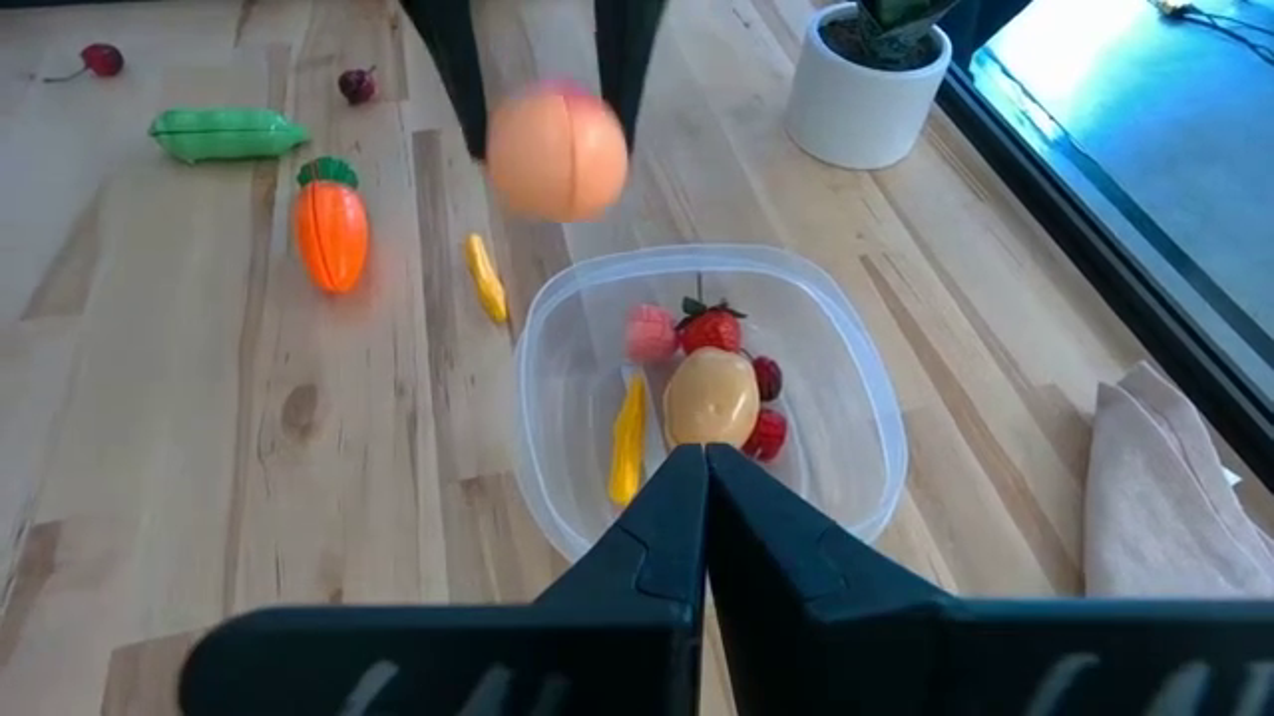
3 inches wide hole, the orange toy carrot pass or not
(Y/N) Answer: Y
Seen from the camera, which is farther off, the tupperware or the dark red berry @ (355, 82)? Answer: The dark red berry
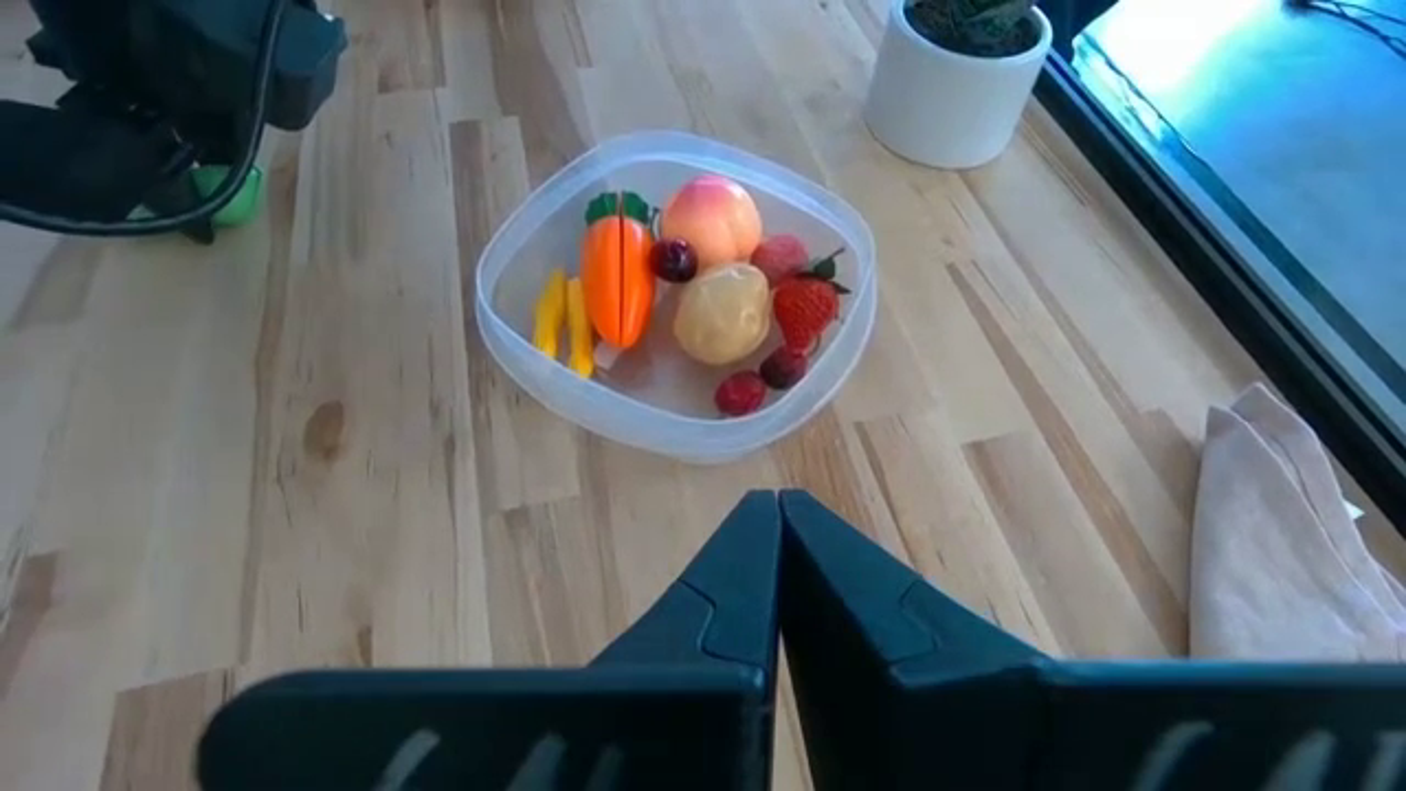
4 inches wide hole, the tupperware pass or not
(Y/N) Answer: N
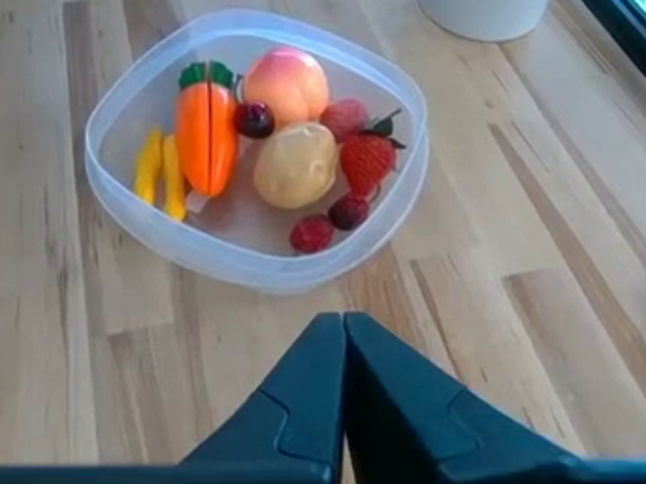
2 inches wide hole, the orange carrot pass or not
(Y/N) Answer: Y
